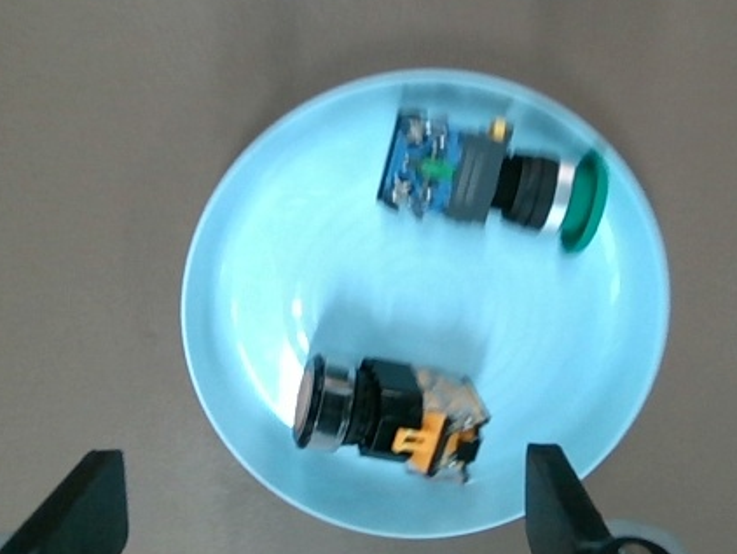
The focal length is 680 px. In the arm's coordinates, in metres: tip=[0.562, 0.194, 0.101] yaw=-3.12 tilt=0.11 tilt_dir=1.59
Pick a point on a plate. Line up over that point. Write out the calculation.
Plate: pixel (315, 285)
Where the gripper would land: (346, 305)
Error right in the image ≈ -0.012 m
Error up in the image ≈ 0.009 m
Image right, in the arm's axes = (cos(yaw), sin(yaw)) = (cos(-3.12), sin(-3.12)) = (-1.000, -0.022)
Image up, in the arm's axes = (-sin(yaw), cos(yaw)) = (0.022, -1.000)
Move = error right × image right + error up × image up = -0.012 × (-1.000, -0.022) + 0.009 × (0.022, -1.000) = (0.012, -0.009) m
Target = tip + move = (0.562, 0.194) + (0.012, -0.009) = (0.574, 0.185) m
Length of the move = √(0.012² + (-0.009)²) = 0.015 m
Lined up before the move (within 0.02 m)? 0.015 < 0.02, so yes
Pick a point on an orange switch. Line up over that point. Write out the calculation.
Orange switch: pixel (390, 415)
Where the gripper would land: (346, 305)
Error right in the image ≈ 0.016 m
Error up in the image ≈ -0.028 m
Image right, in the arm's axes = (cos(yaw), sin(yaw)) = (cos(-3.12), sin(-3.12)) = (-1.000, -0.022)
Image up, in the arm's axes = (-sin(yaw), cos(yaw)) = (0.022, -1.000)
Move = error right × image right + error up × image up = 0.016 × (-1.000, -0.022) + (-0.028) × (0.022, -1.000) = (-0.017, 0.028) m
Target = tip + move = (0.562, 0.194) + (-0.017, 0.028) = (0.545, 0.222) m
Length of the move = √((-0.017)² + 0.028²) = 0.033 m
Lined up before the move (within 0.02 m)? 0.033 ≥ 0.02, so no
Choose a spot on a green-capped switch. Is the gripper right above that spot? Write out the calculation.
Green-capped switch: pixel (493, 180)
Where the gripper would land: (346, 305)
Error right in the image ≈ 0.053 m
Error up in the image ≈ 0.055 m
Image right, in the arm's axes = (cos(yaw), sin(yaw)) = (cos(-3.12), sin(-3.12)) = (-1.000, -0.022)
Image up, in the arm's axes = (-sin(yaw), cos(yaw)) = (0.022, -1.000)
Move = error right × image right + error up × image up = 0.053 × (-1.000, -0.022) + 0.055 × (0.022, -1.000) = (-0.052, -0.056) m
Target = tip + move = (0.562, 0.194) + (-0.052, -0.056) = (0.510, 0.138) m
Length of the move = √((-0.052)² + (-0.056)²) = 0.076 m
Lined up (within 0.02 m)? 0.076 ≥ 0.02, so no
